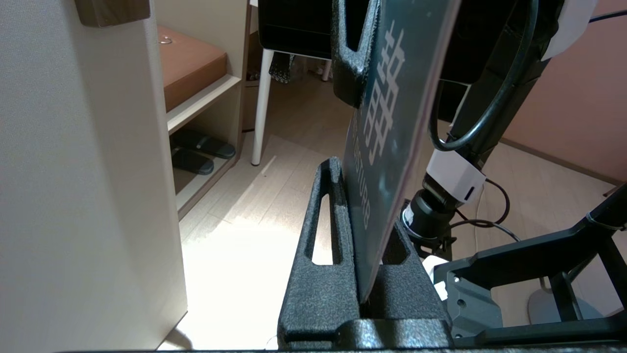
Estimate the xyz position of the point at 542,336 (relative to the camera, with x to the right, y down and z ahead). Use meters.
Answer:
(0.160, 0.106, 0.220)

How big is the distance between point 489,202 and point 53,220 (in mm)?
1888

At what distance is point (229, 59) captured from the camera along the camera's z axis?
45.05 inches

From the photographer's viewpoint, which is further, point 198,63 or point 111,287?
point 198,63

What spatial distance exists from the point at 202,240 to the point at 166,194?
1.936 ft

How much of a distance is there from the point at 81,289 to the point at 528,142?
256.9 centimetres

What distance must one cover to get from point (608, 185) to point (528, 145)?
624 mm

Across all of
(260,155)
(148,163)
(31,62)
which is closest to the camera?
(31,62)

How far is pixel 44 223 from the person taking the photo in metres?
0.388

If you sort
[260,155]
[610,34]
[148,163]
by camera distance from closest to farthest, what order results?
1. [148,163]
2. [260,155]
3. [610,34]

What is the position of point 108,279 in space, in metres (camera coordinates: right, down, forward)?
(-0.354, 0.166, 0.550)

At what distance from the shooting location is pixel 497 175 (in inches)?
76.08

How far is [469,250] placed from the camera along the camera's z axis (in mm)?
1443

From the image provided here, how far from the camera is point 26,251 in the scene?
0.382m

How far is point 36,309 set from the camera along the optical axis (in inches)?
17.10

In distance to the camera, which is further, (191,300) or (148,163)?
(191,300)

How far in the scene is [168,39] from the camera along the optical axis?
1071mm

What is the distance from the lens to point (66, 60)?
32.5 centimetres

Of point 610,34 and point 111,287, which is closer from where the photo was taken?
point 111,287

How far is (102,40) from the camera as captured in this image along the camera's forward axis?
0.349 metres

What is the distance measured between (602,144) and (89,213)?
2733mm

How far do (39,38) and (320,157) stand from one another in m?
1.358

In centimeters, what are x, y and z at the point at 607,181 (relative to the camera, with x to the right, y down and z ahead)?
(203.4, -1.7, 218.0)
